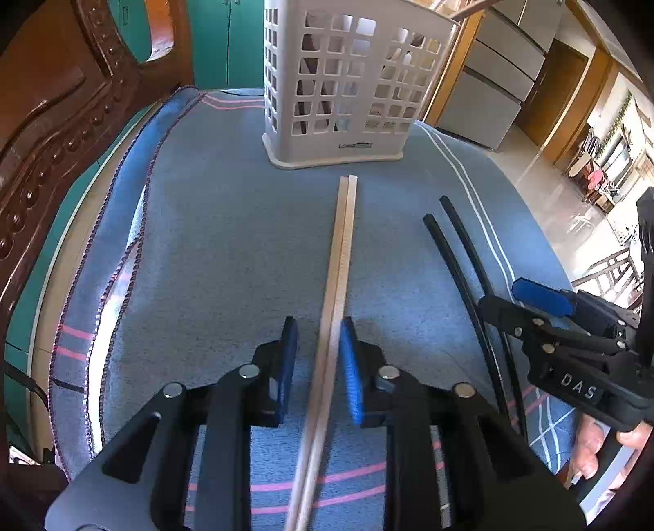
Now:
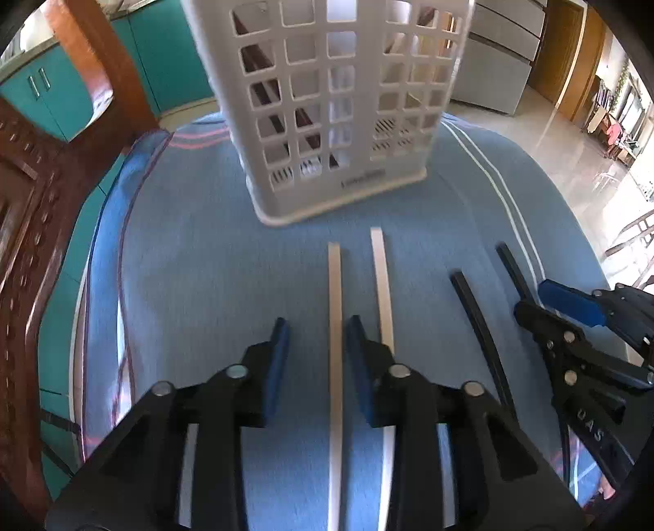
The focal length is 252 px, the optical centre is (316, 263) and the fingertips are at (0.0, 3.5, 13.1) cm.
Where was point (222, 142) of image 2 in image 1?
[244, 108]
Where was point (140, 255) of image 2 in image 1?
[169, 167]
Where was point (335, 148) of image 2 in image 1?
[340, 116]
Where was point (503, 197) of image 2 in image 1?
[463, 180]
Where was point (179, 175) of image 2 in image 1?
[206, 124]
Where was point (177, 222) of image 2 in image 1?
[202, 154]
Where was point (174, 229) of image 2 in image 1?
[199, 158]
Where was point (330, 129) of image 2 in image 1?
[340, 102]
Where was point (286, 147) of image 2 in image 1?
[309, 106]
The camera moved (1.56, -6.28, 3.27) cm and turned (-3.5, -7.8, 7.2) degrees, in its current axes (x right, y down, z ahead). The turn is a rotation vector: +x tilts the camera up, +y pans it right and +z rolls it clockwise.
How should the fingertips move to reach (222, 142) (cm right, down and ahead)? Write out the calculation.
Match in image 1: (244, 108)
Lens distortion: too large to triangulate
Estimated depth ≈ 19.3 cm
Right of the camera ≈ -8.4 cm
Down from the camera ≈ -10.7 cm
From the fingertips = (right, down, depth) - fingertips = (-8.4, -10.7, 19.3) - (0.0, 3.5, 13.1) = (-8.4, -14.2, 6.2) cm
Between the fingers? no
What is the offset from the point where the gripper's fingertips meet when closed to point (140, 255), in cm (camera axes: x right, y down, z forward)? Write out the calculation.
Match in image 1: (169, 167)
Lens distortion: too large to triangulate
Estimated depth ≈ 13.4 cm
Right of the camera ≈ -11.4 cm
Down from the camera ≈ -0.5 cm
From the fingertips = (right, down, depth) - fingertips = (-11.4, -0.5, 13.4) - (0.0, 3.5, 13.1) = (-11.4, -4.0, 0.3) cm
Between the fingers? no
